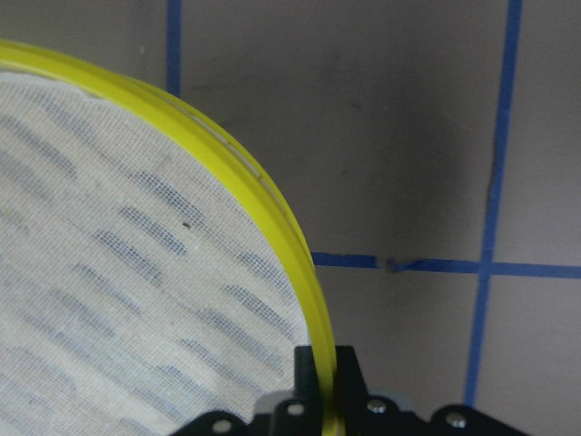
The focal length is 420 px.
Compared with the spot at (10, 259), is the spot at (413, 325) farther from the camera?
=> Yes
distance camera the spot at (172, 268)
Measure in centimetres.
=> 16.5
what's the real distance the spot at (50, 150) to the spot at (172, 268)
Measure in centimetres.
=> 6.4
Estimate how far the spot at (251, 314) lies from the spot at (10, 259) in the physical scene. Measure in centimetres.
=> 9.8
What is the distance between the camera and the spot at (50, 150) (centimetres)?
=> 15.9
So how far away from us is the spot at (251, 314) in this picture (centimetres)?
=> 16.3
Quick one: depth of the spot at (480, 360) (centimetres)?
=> 33.6
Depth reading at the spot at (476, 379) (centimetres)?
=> 33.8
